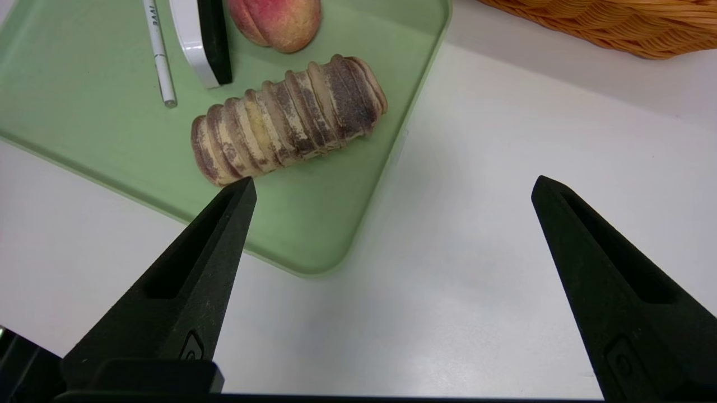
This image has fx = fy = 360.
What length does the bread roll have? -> Approx. 0.147 meters
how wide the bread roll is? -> Approx. 0.060 meters
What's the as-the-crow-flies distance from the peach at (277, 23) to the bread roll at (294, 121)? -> Approx. 0.074 meters
